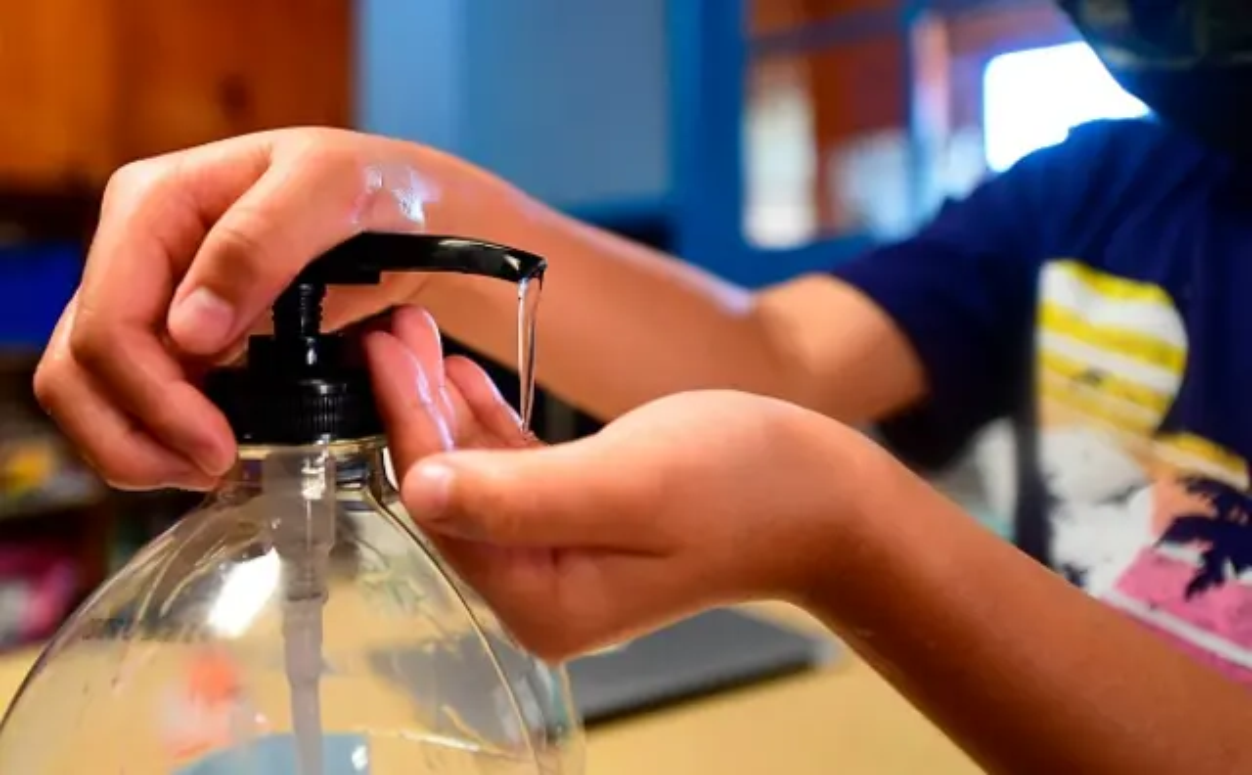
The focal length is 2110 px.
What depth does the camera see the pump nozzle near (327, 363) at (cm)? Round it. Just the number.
43
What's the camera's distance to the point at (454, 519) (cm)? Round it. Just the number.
39
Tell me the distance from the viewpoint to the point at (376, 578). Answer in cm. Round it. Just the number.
50
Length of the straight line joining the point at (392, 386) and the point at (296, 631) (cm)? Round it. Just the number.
8
